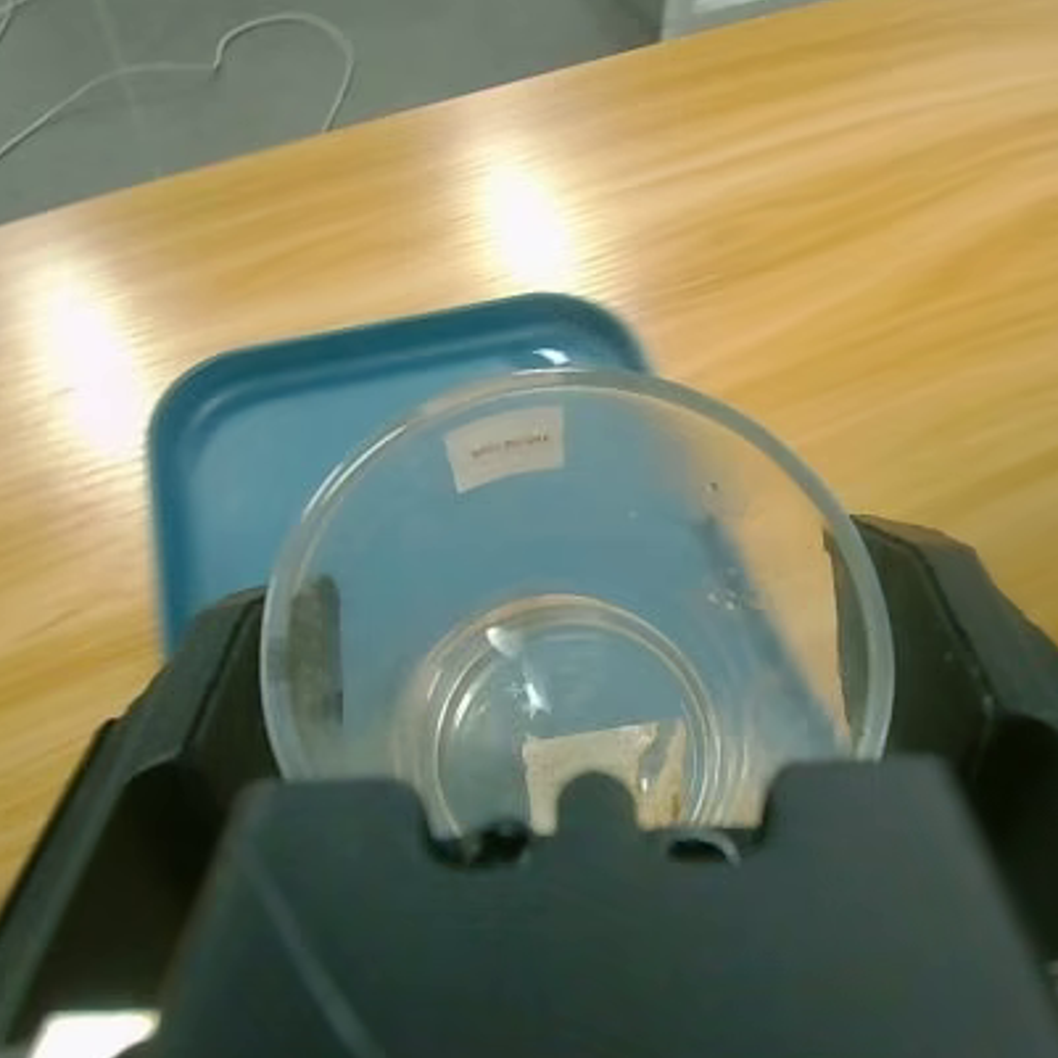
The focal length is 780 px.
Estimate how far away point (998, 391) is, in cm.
28.6
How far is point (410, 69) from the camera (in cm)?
154.4
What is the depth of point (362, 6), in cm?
162.8
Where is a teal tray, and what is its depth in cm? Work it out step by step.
Location: (251, 439)
Edges: (150, 527), (545, 293)
Span in pixels = √((545 − 150)² + (527 − 293)²) = 459 px
Physical span ≈ 15.6 cm
Depth = focal length × physical span / span in pixels = 780 × 15.6 / 459 = 26.5 cm
